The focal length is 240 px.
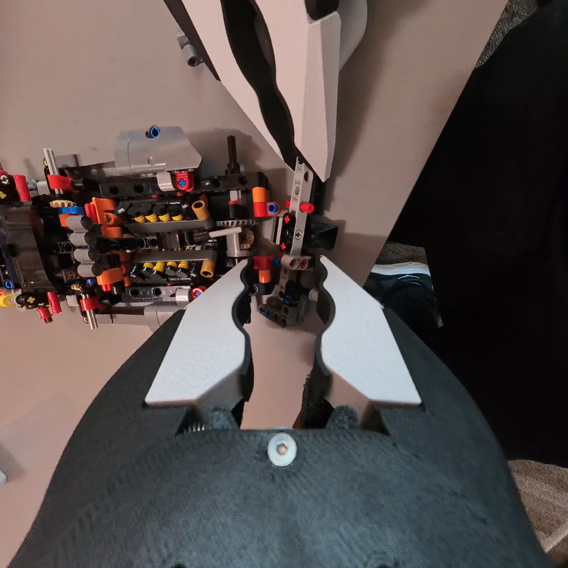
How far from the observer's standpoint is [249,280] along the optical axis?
12.7 cm

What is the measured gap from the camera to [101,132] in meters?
0.17

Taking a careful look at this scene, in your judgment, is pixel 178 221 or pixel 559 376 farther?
pixel 559 376

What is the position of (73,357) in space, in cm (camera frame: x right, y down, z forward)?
(-18.6, 6.5, 21.0)

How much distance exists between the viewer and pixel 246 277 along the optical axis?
0.395 feet

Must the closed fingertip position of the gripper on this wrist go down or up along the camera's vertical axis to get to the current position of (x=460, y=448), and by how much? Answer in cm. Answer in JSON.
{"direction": "down", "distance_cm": 5.2}

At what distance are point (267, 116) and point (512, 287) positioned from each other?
30.6 centimetres

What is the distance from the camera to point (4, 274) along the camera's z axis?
159 mm

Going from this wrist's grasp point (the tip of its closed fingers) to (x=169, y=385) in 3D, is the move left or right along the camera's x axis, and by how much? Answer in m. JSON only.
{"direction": "left", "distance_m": 0.032}

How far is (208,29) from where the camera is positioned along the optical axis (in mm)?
106

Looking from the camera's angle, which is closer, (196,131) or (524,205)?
(196,131)

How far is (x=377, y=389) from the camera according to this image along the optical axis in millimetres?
64

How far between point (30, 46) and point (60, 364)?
23.8 centimetres

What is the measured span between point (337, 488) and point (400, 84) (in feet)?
0.63

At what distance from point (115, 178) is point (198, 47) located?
0.330 ft

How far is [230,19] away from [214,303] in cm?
11.9

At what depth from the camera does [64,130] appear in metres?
0.17

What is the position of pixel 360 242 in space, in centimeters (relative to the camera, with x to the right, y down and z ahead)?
(5.3, -2.9, 16.4)

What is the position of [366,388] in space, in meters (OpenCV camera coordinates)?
(0.022, 0.028, 0.064)

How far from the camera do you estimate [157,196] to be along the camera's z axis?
0.490 ft

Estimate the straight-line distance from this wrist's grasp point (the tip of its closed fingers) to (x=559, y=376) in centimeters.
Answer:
30.9

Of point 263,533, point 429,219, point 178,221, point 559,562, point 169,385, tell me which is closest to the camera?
point 263,533

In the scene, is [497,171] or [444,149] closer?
[497,171]

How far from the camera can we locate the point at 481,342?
0.30 m

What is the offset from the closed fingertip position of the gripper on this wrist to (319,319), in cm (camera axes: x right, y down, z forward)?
(2.7, 4.2, 2.7)

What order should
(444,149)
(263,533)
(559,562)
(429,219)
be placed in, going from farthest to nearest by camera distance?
(559,562), (429,219), (444,149), (263,533)
